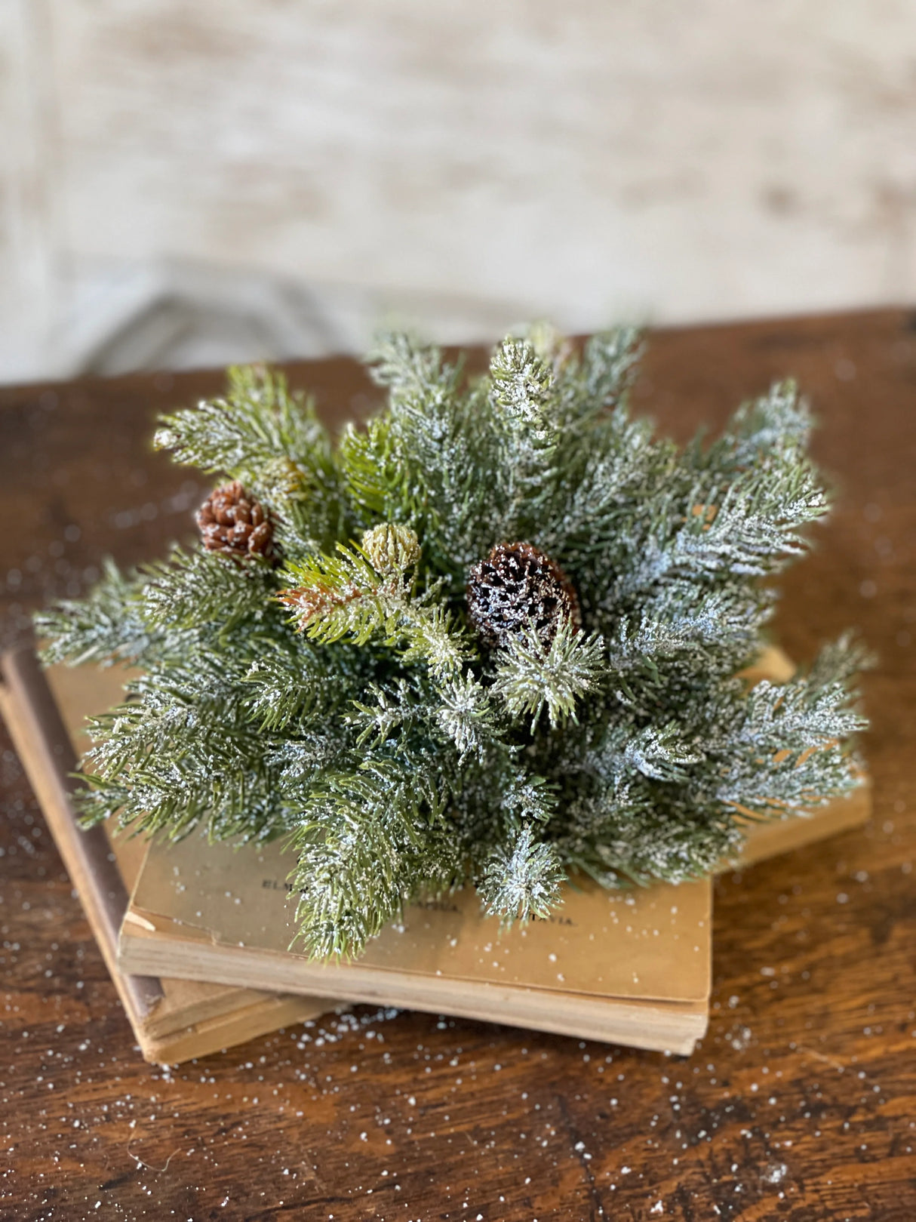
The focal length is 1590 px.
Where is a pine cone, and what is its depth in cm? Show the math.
Pixel: (521, 594)
Edges: (468, 586), (578, 604)
Size in the image = √((578 - 468)² + (604 - 586)²) = 111 px
True size ≈ 3.5 cm
Depth = focal length · true size / size in the image = 1590 · 3.5 / 111 = 50.1 cm
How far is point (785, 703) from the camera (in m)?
0.541
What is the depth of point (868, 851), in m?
0.641
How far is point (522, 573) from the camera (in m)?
0.502
